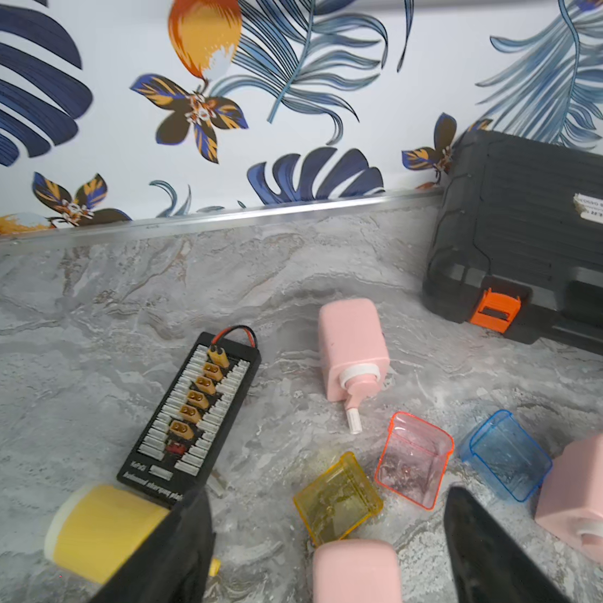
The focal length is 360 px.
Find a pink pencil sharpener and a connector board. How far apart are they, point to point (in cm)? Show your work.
Pink pencil sharpener: at (353, 347), depth ≈ 30.2 cm
Connector board: at (173, 455), depth ≈ 30.9 cm
Offset across the image ≈ 17.6 cm
Depth offset = 30.9 - 30.2 = 0.7 cm
Straight-line distance = sqrt(offset across the image^2 + depth offset^2) = sqrt(17.6^2 + 0.7^2) = 17.6 cm
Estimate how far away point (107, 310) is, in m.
0.409
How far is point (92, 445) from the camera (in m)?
0.328
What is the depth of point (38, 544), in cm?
28.6
